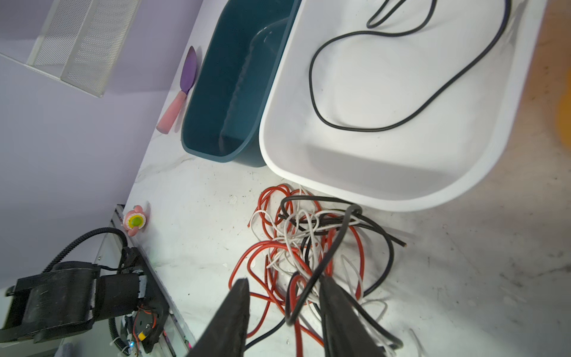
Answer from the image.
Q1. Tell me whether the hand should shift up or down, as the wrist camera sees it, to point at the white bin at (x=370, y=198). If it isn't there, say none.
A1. It's up.

